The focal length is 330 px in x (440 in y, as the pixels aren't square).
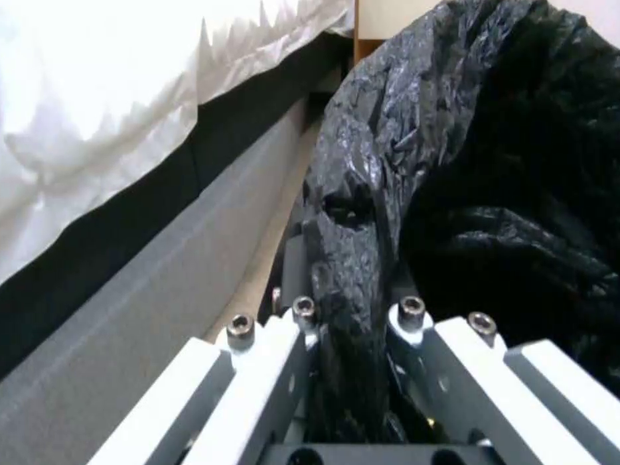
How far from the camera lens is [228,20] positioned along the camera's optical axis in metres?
0.490

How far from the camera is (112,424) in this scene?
1.425 feet

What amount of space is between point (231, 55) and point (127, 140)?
0.739 ft

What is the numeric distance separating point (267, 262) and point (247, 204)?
11.7 centimetres

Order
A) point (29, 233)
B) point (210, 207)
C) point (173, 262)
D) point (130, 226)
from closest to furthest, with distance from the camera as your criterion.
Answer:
point (29, 233)
point (130, 226)
point (173, 262)
point (210, 207)

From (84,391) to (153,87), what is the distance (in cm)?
28.9

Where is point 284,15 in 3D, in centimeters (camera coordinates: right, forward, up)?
(-5.3, 66.6, 33.7)

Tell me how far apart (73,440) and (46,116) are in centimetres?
29.1

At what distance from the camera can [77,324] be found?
38.1 cm

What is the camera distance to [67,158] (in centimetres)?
31.5

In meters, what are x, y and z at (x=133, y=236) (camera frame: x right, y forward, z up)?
(-0.244, 0.444, -0.004)

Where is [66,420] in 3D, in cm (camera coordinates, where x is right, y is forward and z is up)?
(-28.7, 37.6, -16.7)

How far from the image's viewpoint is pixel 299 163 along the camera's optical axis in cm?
107.9

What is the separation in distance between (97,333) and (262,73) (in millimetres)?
485

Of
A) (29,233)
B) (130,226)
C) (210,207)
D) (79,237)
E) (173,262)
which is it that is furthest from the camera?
(210,207)

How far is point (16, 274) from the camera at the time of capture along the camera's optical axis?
31.3cm

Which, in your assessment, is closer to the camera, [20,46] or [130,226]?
[20,46]

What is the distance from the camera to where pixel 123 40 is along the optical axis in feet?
1.106

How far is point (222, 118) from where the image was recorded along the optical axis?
586mm

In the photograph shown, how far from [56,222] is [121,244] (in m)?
0.098

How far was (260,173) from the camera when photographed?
734 millimetres

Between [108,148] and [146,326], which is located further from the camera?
[146,326]

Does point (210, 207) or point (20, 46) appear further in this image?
point (210, 207)
